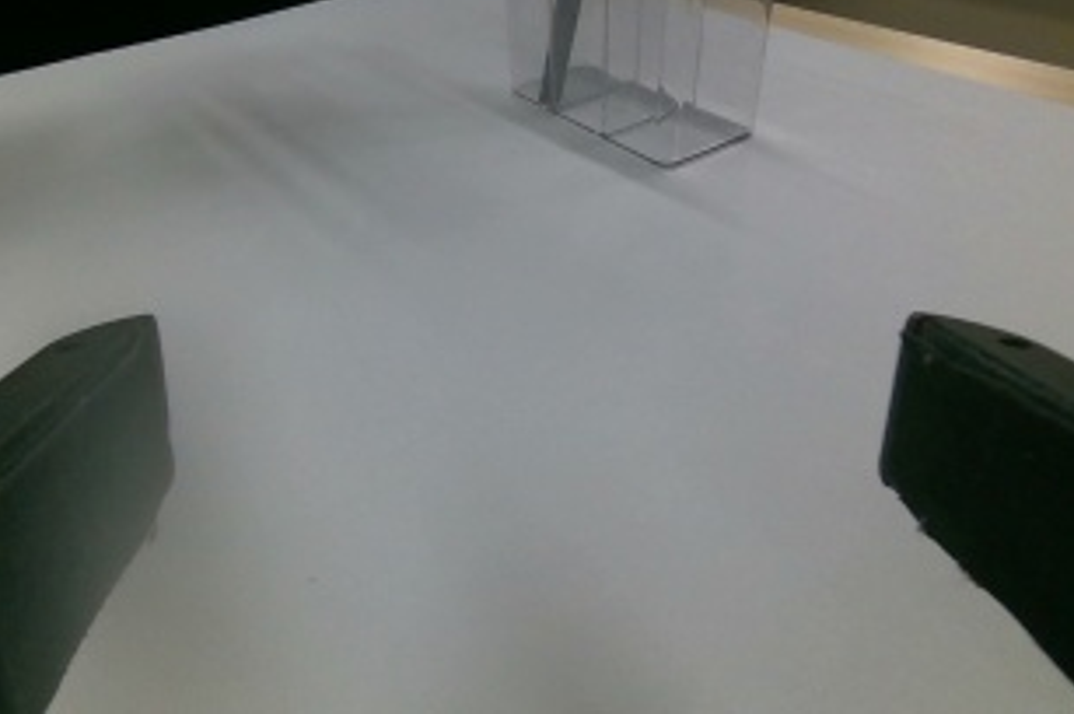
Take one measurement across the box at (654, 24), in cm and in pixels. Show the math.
Real size ≈ 13.1 cm
Edges: (506, 6), (767, 39)
Apparent size = √((767 - 506)² + (39 - 6)²) = 263 px
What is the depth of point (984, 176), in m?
0.31
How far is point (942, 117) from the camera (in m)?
0.36
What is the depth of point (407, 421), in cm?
23.0
